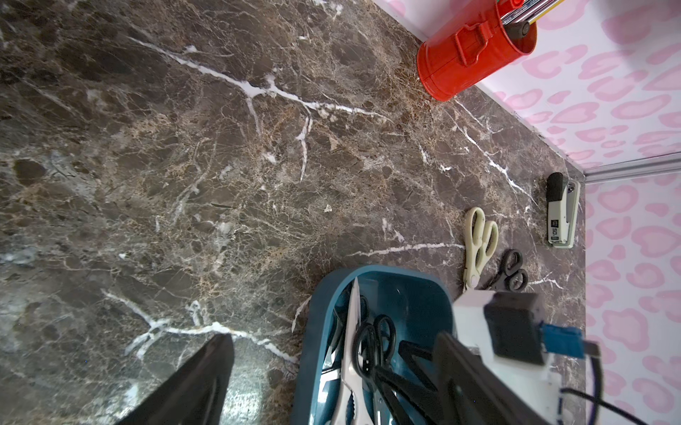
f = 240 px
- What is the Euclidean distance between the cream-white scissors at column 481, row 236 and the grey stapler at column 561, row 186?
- approximately 29.1 cm
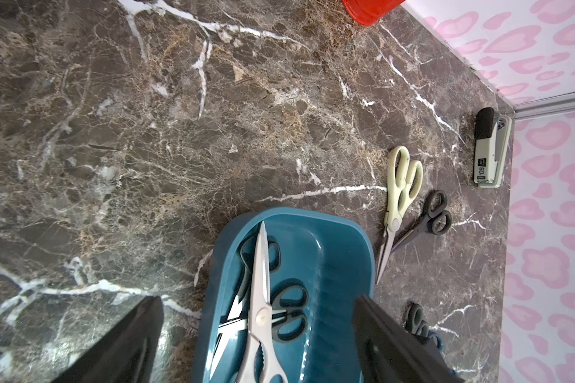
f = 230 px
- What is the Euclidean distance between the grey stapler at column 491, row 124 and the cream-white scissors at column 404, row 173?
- approximately 28.8 cm
